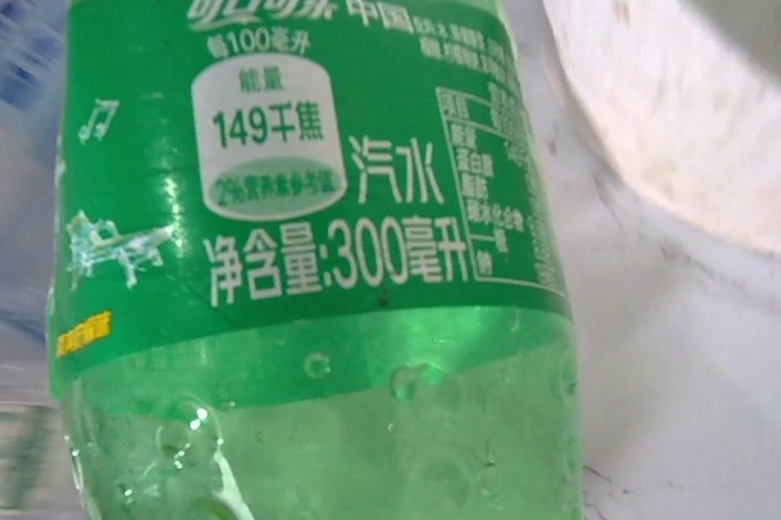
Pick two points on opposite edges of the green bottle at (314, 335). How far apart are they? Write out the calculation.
Real size ≈ 6.7 cm
Opposite edges: (52, 392), (563, 282)
Size in the image = sqrt((563 - 52)^2 + (392 - 282)^2) = 523 px
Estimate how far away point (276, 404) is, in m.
0.062
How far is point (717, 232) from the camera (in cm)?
20.9
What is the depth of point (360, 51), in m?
0.070
